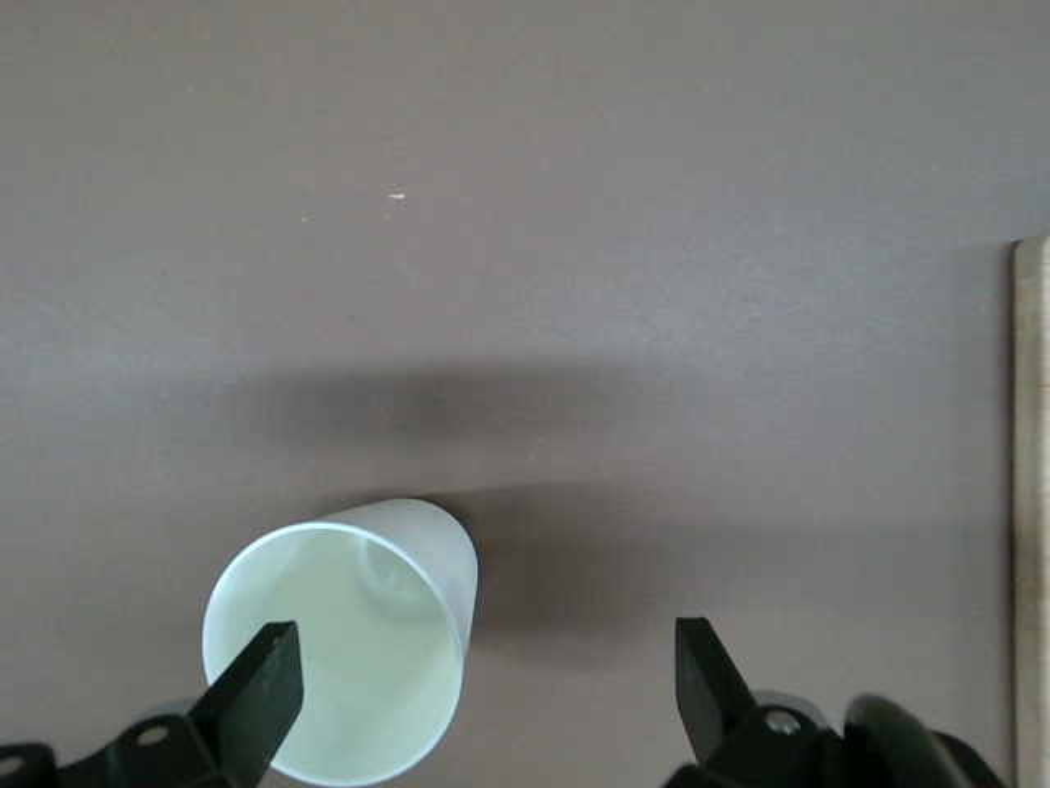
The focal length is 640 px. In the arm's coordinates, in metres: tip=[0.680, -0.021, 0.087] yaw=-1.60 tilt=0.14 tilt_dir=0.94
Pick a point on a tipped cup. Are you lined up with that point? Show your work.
Tipped cup: at (345, 667)
Going straight down, the gripper lands at: (525, 539)
Gap right in the image ≈ -0.056 m
Gap up in the image ≈ -0.034 m
Image right, in the arm's axes = (cos(yaw), sin(yaw)) = (cos(-1.60), sin(-1.60)) = (-0.029, -1.000)
Image up, in the arm's axes = (-sin(yaw), cos(yaw)) = (1.000, -0.029)
Move = gap right * image right + gap up * image up = -0.056 * (-0.029, -1.000) + (-0.034) * (1.000, -0.029) = (-0.032, 0.057) m
Target = tip + move = (0.680, -0.021) + (-0.032, 0.057) = (0.648, 0.036) m
Length of the move = sqrt((-0.032)^2 + 0.057^2) = 0.065 m
Lined up (within 0.02 m)? 0.065 >= 0.02, so no
